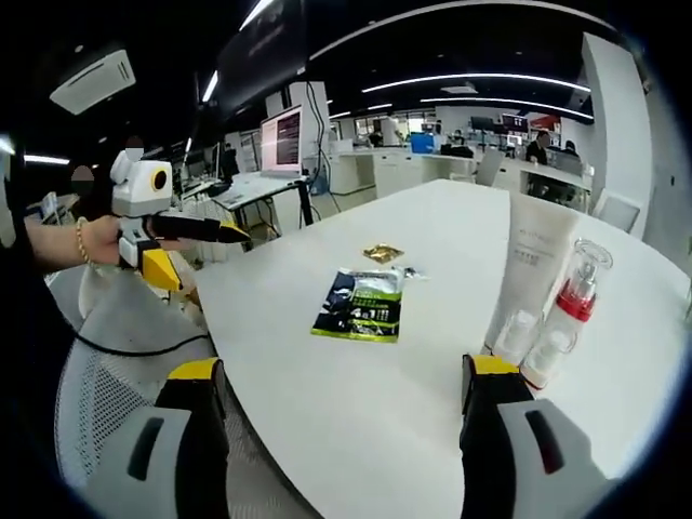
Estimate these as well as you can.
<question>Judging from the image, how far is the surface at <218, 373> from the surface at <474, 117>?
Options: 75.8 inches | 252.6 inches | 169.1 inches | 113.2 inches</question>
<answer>252.6 inches</answer>
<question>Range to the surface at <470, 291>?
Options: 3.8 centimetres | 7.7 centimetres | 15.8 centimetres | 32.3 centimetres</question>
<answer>32.3 centimetres</answer>
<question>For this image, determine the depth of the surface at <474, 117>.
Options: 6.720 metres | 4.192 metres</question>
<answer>4.192 metres</answer>
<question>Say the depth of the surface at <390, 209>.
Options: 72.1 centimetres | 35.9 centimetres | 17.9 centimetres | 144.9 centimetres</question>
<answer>72.1 centimetres</answer>
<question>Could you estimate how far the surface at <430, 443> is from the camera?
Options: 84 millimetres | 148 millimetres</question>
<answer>148 millimetres</answer>
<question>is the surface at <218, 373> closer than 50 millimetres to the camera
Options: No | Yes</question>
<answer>No</answer>
